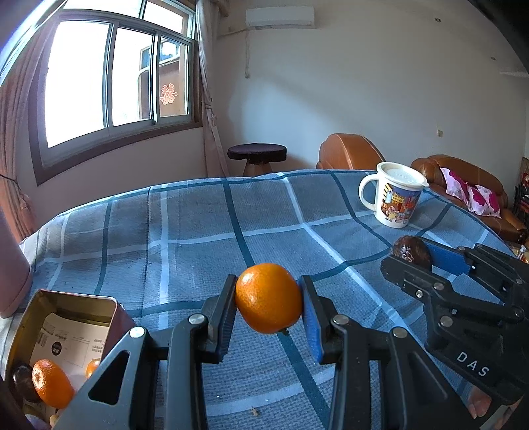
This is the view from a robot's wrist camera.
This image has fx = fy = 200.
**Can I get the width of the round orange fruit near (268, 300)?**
about 1.3 in

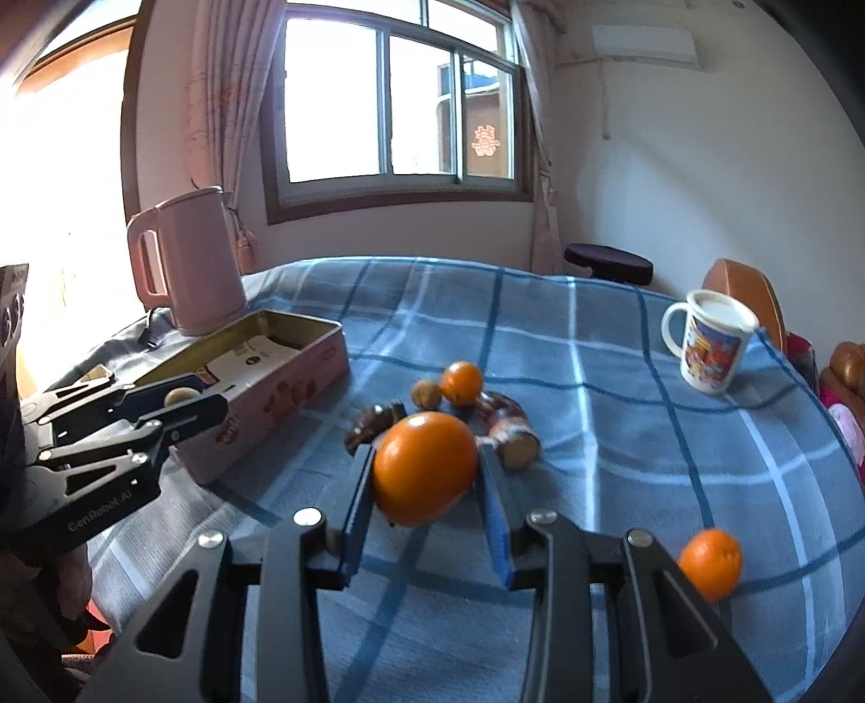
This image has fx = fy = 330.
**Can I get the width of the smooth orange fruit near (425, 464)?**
about 1.5 in

